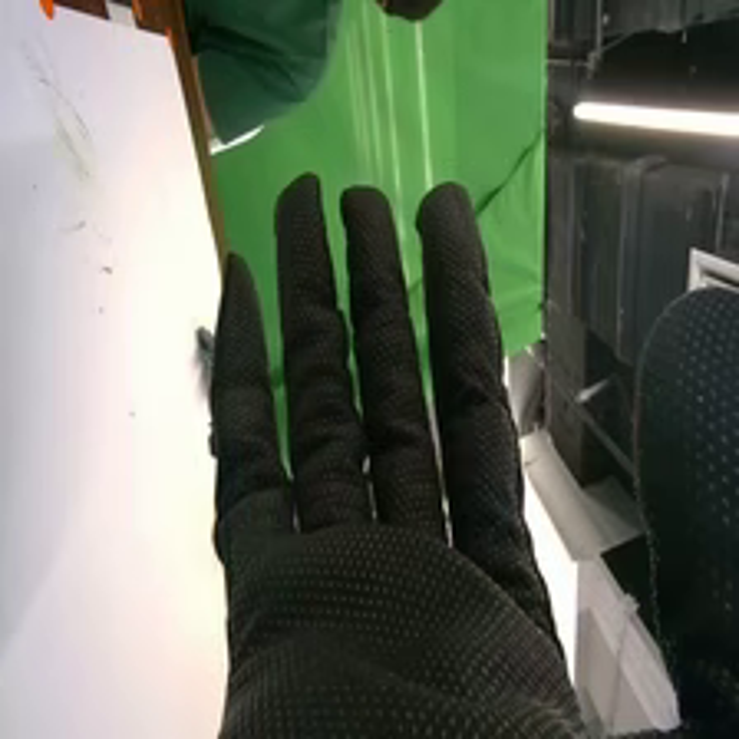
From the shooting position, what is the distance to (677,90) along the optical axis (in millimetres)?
2140

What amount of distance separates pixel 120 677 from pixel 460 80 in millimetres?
1520

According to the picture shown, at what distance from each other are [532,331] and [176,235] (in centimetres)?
181.6

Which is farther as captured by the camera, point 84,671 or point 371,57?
point 371,57

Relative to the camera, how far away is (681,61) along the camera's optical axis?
2.102 m

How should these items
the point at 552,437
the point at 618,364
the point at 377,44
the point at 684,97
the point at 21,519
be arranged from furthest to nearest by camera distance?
the point at 552,437, the point at 618,364, the point at 684,97, the point at 377,44, the point at 21,519

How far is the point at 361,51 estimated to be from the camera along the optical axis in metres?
1.378

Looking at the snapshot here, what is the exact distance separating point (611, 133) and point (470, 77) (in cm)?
173.7

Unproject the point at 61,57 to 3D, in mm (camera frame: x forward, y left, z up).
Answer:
(214, 181, 101)

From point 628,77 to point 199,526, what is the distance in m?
3.035

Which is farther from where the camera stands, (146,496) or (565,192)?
(565,192)

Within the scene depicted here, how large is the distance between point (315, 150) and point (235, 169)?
29.5cm

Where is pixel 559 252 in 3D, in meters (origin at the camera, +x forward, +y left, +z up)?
(3.382, -1.696, 0.589)

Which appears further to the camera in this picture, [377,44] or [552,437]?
[552,437]

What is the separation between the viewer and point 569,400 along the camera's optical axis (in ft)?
12.595

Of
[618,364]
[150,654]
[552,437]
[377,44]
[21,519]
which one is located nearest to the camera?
[21,519]

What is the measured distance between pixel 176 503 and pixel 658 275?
2.929 metres

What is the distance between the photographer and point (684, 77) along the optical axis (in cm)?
209.1

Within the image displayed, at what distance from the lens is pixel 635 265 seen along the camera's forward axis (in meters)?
2.561

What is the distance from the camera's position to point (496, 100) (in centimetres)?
149.4

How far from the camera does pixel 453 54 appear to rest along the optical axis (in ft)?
4.667

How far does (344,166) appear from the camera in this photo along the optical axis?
1449mm

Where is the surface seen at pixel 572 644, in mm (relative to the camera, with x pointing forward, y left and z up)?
(3552, -1914, -1502)
